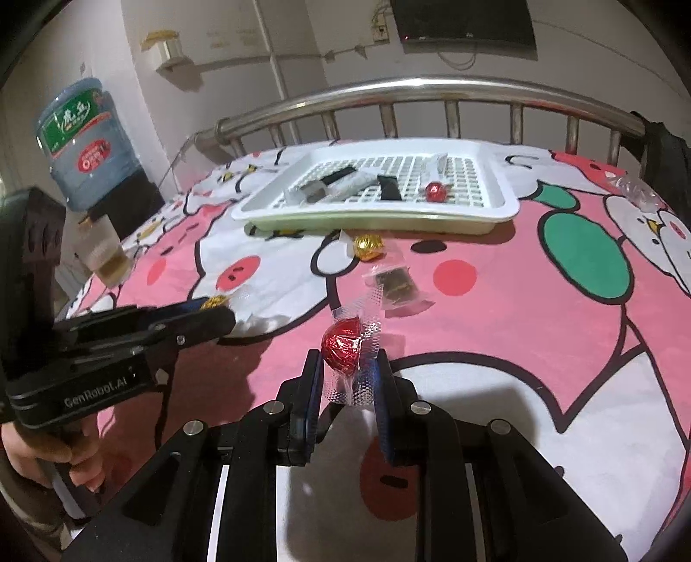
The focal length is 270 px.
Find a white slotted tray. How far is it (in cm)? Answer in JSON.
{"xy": [480, 199], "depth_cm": 24.8}
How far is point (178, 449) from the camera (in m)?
0.05
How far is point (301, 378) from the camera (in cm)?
9.2
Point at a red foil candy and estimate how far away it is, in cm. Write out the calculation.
Location: (341, 342)
Opposite edges: (337, 372), (345, 319)
Span in the image = √((345 - 337)² + (372 - 319)²) = 54 px
True span ≈ 2.3 cm
Depth = focal length · true span / span in the image = 270 · 2.3 / 54 = 11.5 cm
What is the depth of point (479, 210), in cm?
19.1
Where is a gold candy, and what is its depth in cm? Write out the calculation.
Location: (368, 247)
Opposite edges: (354, 249), (383, 245)
Span in the image = √((383 - 354)² + (249 - 245)²) = 29 px
True span ≈ 2.5 cm
Depth = focal length · true span / span in the image = 270 · 2.5 / 29 = 23.3 cm
